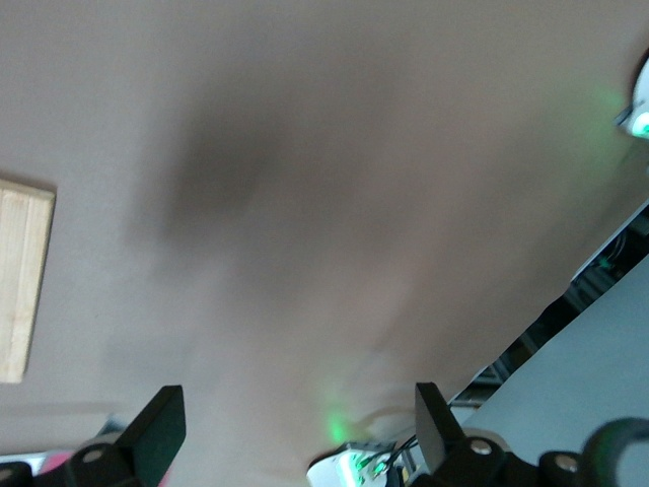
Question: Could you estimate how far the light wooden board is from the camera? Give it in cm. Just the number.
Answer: 41.2

